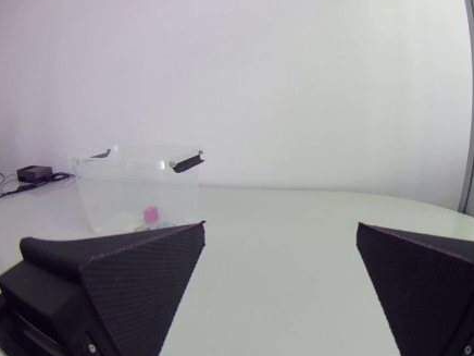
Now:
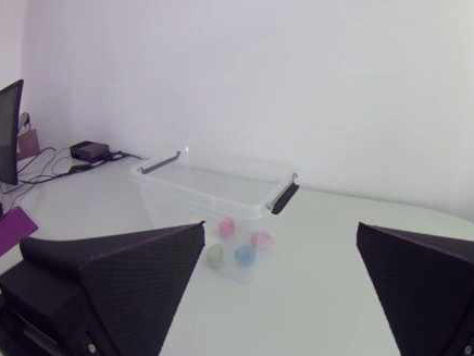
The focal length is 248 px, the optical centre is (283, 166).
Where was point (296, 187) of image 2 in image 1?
[201, 160]
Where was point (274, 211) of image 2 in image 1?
[177, 169]
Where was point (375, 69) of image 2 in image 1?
[278, 68]
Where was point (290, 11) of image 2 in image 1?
[205, 27]
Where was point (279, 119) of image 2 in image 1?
[198, 123]
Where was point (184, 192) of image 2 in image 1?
[107, 161]
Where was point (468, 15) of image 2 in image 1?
[363, 11]
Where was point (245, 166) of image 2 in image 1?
[162, 153]
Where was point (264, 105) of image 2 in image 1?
[184, 112]
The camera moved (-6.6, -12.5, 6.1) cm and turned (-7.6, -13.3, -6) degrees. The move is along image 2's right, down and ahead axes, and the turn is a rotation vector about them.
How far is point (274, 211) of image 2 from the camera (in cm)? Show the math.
In image 1: (177, 169)
Lens distortion: too large to triangulate
Estimated depth ≈ 34.8 cm
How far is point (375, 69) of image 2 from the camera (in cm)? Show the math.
In image 1: (278, 68)
Lens distortion: too large to triangulate
Estimated depth ≈ 60.4 cm
